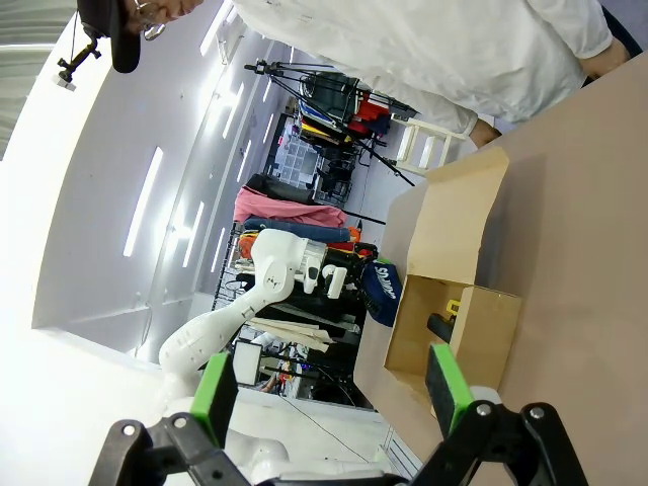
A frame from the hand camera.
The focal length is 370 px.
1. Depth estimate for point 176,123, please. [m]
3.46 meters.
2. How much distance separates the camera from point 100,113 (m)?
2.02 meters.
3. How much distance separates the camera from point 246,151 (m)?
5.45 meters.
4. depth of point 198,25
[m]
3.09 meters.
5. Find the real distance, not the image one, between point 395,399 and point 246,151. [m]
5.23 meters.
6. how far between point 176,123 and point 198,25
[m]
1.06 meters.
